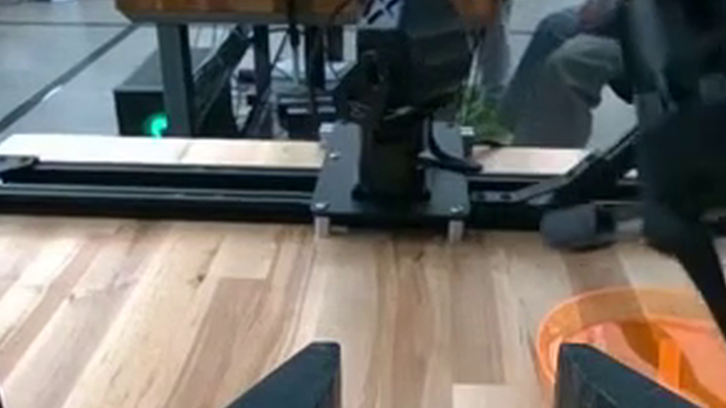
point (421, 352) distance from lens = 51.0 centimeters
point (702, 200) distance from lens = 40.5 centimeters
Euclidean point (65, 347)–point (11, 11) = 495.9 centimeters
